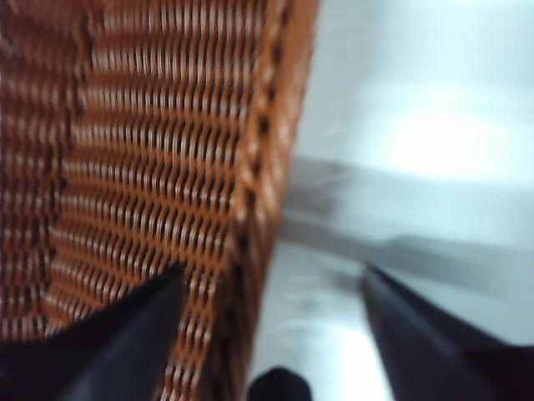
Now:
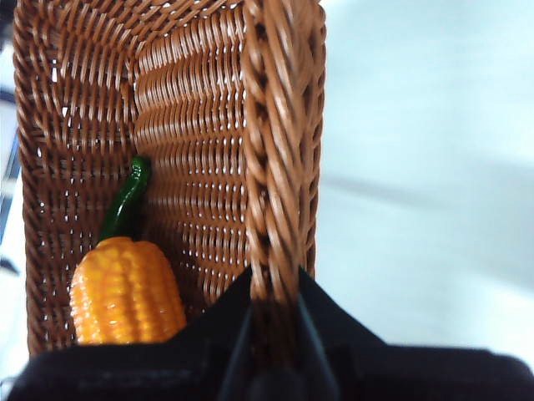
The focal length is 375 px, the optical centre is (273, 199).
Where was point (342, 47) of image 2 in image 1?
out of view
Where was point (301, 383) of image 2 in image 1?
on the gripper
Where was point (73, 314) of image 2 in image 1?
out of view
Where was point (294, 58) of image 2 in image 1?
moved
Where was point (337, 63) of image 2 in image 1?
out of view
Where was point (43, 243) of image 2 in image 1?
out of view
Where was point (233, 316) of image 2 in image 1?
on the gripper
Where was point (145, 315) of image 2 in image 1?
out of view
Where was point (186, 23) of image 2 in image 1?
out of view
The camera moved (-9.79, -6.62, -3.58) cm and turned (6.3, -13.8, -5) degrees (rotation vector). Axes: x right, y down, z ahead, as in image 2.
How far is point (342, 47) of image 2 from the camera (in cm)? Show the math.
Same point in image 1: out of view, so can't triangulate
Depth ≈ 32.2 cm
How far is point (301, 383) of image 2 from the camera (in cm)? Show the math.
Same point in image 1: it moves with the camera, so can't triangulate
Depth ≈ 9.3 cm
